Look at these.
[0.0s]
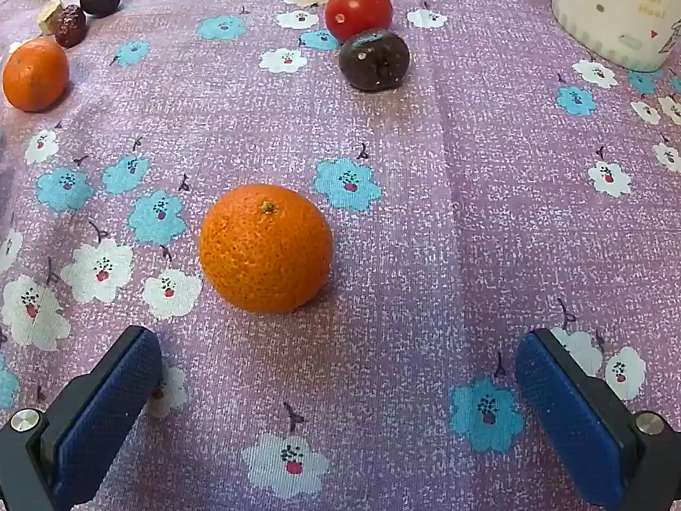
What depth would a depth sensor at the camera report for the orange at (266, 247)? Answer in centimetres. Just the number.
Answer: 10
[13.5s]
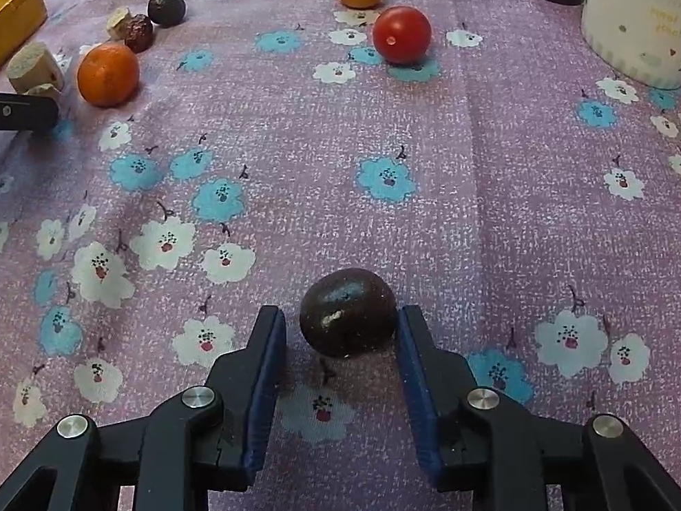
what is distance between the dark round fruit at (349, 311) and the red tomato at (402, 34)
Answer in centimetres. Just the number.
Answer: 14
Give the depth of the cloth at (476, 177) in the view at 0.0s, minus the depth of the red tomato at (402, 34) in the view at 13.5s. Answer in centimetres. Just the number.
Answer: -4
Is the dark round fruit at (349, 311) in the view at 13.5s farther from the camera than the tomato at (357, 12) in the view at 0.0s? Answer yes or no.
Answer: no
